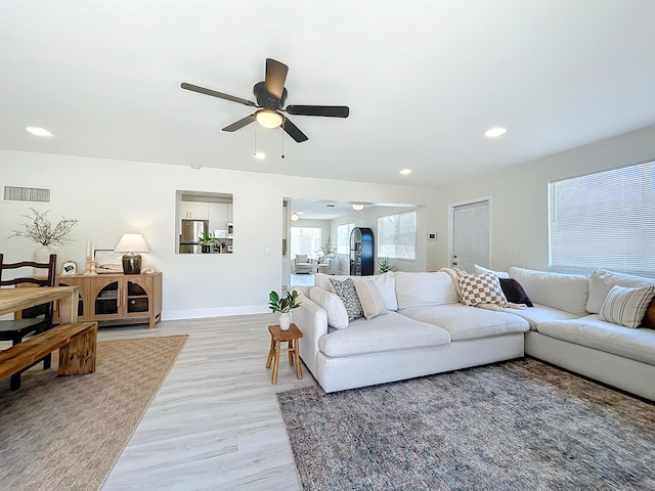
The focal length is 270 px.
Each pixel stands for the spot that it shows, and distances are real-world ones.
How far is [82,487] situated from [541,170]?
5.47 m

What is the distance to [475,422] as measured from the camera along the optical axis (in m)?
1.82

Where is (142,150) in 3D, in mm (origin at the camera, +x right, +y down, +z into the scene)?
(-2509, -1286, 3699)

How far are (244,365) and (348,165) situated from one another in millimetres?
3150

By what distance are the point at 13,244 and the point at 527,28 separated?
6.08m

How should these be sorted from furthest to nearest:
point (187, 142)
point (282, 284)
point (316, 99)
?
point (282, 284) > point (187, 142) > point (316, 99)

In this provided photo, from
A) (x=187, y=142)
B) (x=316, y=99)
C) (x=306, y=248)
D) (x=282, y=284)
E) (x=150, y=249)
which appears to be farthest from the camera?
(x=306, y=248)

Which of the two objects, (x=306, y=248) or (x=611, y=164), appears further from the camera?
(x=306, y=248)

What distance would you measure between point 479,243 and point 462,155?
6.10 ft

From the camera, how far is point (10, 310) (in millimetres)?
1768

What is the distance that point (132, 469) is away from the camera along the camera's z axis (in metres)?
1.43

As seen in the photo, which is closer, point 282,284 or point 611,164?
point 611,164

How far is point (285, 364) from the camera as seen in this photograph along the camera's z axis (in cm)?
275

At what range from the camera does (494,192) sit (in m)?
4.59

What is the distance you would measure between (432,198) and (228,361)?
511 centimetres

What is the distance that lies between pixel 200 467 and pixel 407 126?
10.6ft

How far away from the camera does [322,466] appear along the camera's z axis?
1456mm

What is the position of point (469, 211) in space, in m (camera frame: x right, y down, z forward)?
(2.70, -0.65, 5.20)

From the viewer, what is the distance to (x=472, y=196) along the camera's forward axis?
5.03m

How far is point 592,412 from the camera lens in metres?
1.95

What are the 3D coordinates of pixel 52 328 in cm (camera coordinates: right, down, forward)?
(-247, 75, 245)

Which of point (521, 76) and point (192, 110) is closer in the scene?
point (521, 76)

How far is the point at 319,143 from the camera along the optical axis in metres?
3.37
